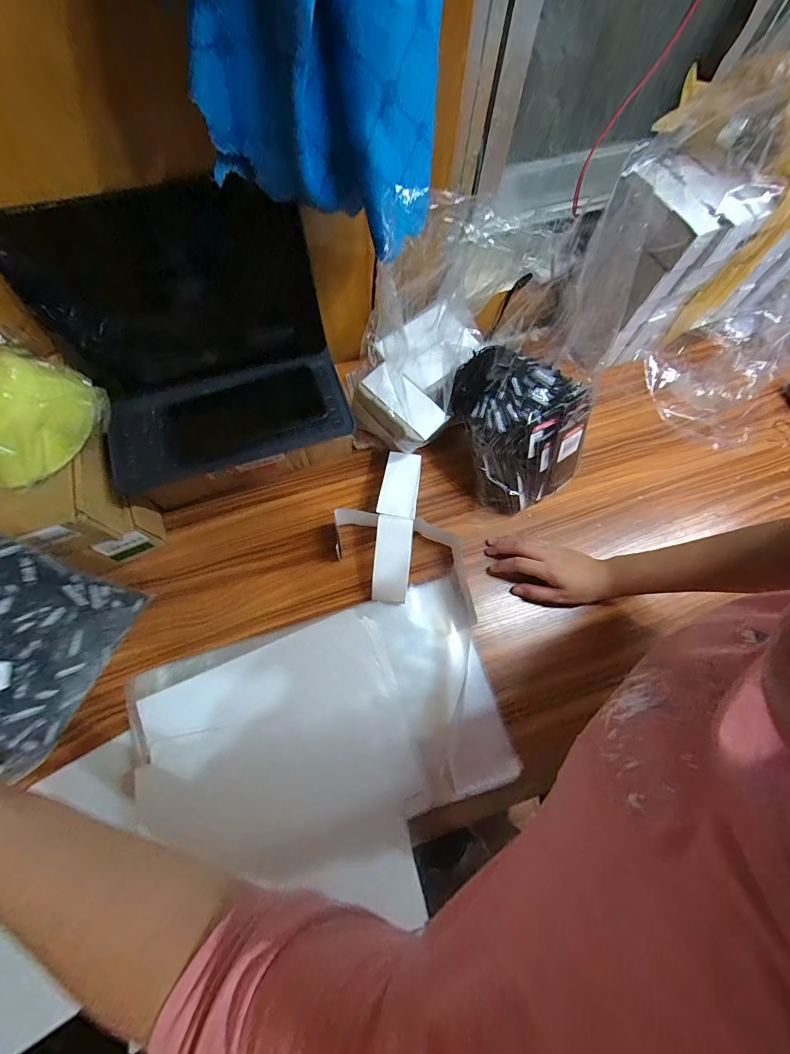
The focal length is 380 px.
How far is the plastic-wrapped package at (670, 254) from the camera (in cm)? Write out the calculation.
Edges: (699, 157), (590, 375)
True size: about 33.1 cm
Size in pixels = sqrt((699 - 590)^2 + (375 - 157)^2) = 244 px
Distance = focal length * true size / size in pixels = 380 * 33.1 / 244 = 51.5 cm
